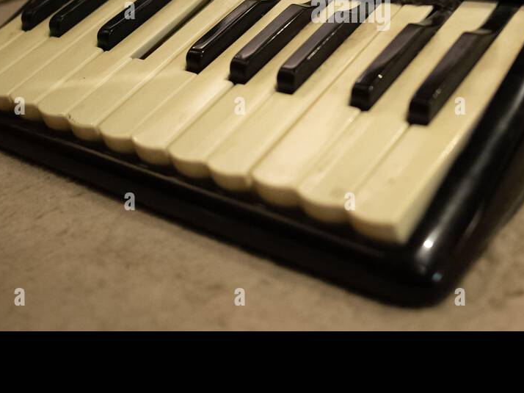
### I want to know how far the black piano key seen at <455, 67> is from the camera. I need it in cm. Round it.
Its depth is about 42 centimeters.

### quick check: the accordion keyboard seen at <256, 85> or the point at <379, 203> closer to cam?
The point at <379, 203> is closer to the camera.

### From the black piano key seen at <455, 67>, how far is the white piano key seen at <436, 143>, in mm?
The distance is about 32 millimeters.

